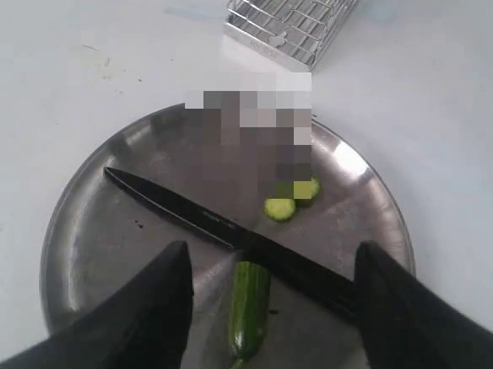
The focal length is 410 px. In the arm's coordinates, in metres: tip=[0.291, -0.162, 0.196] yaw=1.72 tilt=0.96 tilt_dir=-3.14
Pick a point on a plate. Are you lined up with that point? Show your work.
Plate: pixel (84, 247)
Going straight down, the gripper lands at: (213, 362)
Offset right in the image ≈ -0.095 m
Offset up in the image ≈ 0.071 m
Image right, in the arm's axes = (cos(yaw), sin(yaw)) = (cos(1.72), sin(1.72)) = (-0.149, 0.989)
Image up, in the arm's axes = (-sin(yaw), cos(yaw)) = (-0.989, -0.149)
Move = offset right × image right + offset up × image up = -0.095 × (-0.149, 0.989) + 0.071 × (-0.989, -0.149) = (-0.056, -0.105) m
Goal = tip + move = (0.291, -0.162) + (-0.056, -0.105) = (0.235, -0.267) m
Length of the move = √((-0.056)² + (-0.105)²) = 0.119 m
Lined up (within 0.02 m)? 0.119 ≥ 0.02, so no
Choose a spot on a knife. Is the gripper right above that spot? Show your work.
Knife: pixel (228, 227)
Going straight down, the gripper lands at: (213, 362)
Offset right in the image ≈ 0.004 m
Offset up in the image ≈ 0.093 m
Image right, in the arm's axes = (cos(yaw), sin(yaw)) = (cos(1.72), sin(1.72)) = (-0.149, 0.989)
Image up, in the arm's axes = (-sin(yaw), cos(yaw)) = (-0.989, -0.149)
Move = offset right × image right + offset up × image up = 0.004 × (-0.149, 0.989) + 0.093 × (-0.989, -0.149) = (-0.093, -0.010) m
Goal = tip + move = (0.291, -0.162) + (-0.093, -0.010) = (0.198, -0.172) m
Length of the move = √((-0.093)² + (-0.010)²) = 0.094 m
Lined up (within 0.02 m)? 0.094 ≥ 0.02, so no
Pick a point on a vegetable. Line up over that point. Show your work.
Vegetable: pixel (249, 302)
Going straight down, the gripper lands at: (213, 362)
Offset right in the image ≈ 0.019 m
Offset up in the image ≈ 0.034 m
Image right, in the arm's axes = (cos(yaw), sin(yaw)) = (cos(1.72), sin(1.72)) = (-0.149, 0.989)
Image up, in the arm's axes = (-sin(yaw), cos(yaw)) = (-0.989, -0.149)
Move = offset right × image right + offset up × image up = 0.019 × (-0.149, 0.989) + 0.034 × (-0.989, -0.149) = (-0.036, 0.014) m
Goal = tip + move = (0.291, -0.162) + (-0.036, 0.014) = (0.255, -0.148) m
Length of the move = √((-0.036)² + 0.014²) = 0.039 m
Lined up to begin with (within 0.02 m)? 0.039 ≥ 0.02, so no
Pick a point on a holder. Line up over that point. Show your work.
Holder: pixel (292, 11)
Going straight down, the gripper lands at: (213, 362)
Offset right in the image ≈ 0.064 m
Offset up in the image ≈ 0.370 m
Image right, in the arm's axes = (cos(yaw), sin(yaw)) = (cos(1.72), sin(1.72)) = (-0.149, 0.989)
Image up, in the arm's axes = (-sin(yaw), cos(yaw)) = (-0.989, -0.149)
Move = offset right × image right + offset up × image up = 0.064 × (-0.149, 0.989) + 0.370 × (-0.989, -0.149) = (-0.375, 0.008) m
Goal = tip + move = (0.291, -0.162) + (-0.375, 0.008) = (-0.084, -0.154) m
Length of the move = √((-0.375)² + 0.008²) = 0.375 m
Lined up to begin with (within 0.02 m)? 0.375 ≥ 0.02, so no
